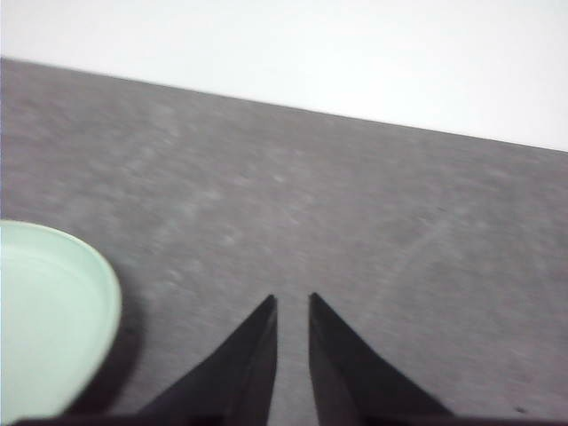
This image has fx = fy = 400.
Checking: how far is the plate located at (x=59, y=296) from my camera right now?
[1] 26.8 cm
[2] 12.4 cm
1
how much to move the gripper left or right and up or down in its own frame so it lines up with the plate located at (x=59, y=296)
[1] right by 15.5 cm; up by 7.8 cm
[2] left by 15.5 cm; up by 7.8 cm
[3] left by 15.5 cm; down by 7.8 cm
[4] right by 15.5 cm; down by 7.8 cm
3
